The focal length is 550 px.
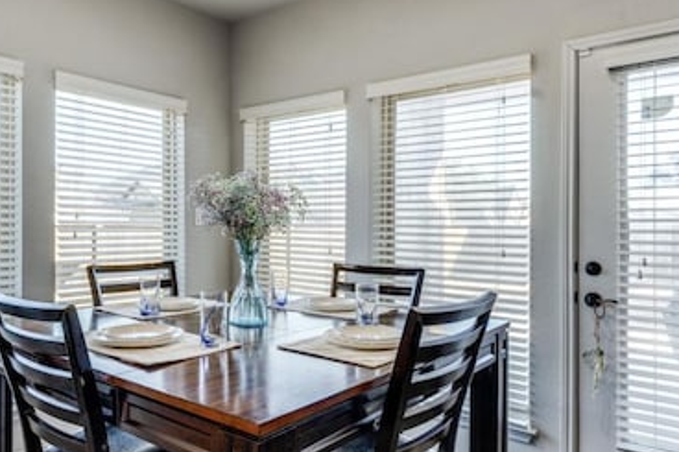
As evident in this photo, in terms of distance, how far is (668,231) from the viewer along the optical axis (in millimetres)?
2471

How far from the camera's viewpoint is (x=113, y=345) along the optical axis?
155 centimetres

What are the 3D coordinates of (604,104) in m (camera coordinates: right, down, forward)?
(1.15, -0.54, 2.61)

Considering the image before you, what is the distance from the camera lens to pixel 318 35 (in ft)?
11.4

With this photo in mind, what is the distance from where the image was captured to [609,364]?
2.58 m

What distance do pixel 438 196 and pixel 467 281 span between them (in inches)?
18.8

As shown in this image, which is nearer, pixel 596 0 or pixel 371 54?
pixel 596 0

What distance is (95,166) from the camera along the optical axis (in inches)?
119

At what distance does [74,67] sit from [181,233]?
1200 millimetres

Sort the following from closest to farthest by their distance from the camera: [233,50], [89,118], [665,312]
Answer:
[665,312], [89,118], [233,50]

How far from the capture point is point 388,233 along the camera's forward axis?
3225mm

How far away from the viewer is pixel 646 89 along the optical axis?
8.29 ft

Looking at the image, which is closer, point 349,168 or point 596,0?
point 596,0

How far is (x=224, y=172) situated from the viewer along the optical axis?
3844 millimetres

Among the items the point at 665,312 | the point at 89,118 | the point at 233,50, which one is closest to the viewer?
the point at 665,312

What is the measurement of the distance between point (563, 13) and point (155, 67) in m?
2.29

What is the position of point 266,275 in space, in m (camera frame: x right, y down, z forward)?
(-0.52, 0.35, 3.77)

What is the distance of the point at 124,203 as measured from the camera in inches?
125

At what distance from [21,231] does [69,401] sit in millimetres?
1676

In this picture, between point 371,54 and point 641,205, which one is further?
point 371,54

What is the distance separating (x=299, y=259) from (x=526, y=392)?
155 cm

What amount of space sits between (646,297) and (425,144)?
126 centimetres

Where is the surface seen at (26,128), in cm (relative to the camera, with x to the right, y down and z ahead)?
(-163, -51, 267)
